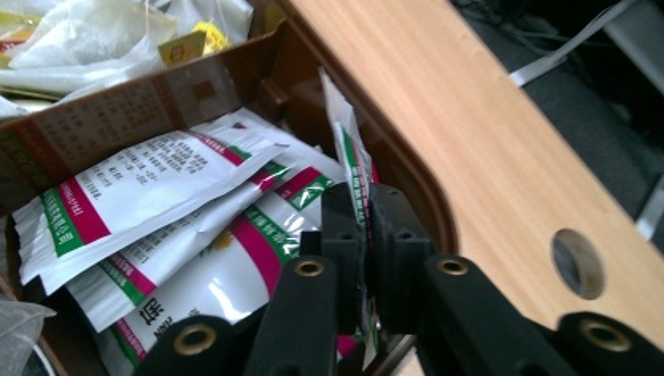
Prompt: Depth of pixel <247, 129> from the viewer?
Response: Looks like 16.3 centimeters.

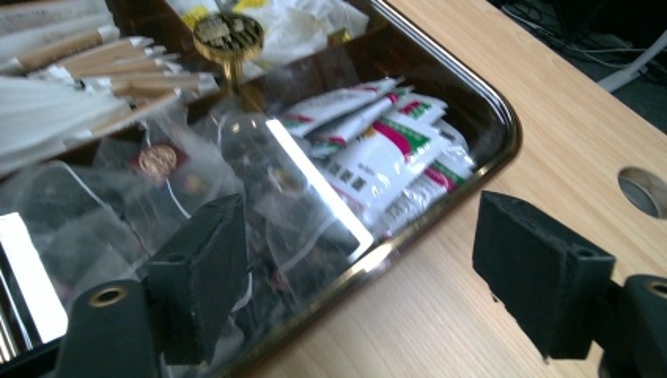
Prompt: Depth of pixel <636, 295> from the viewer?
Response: Looks like 6.0 centimeters.

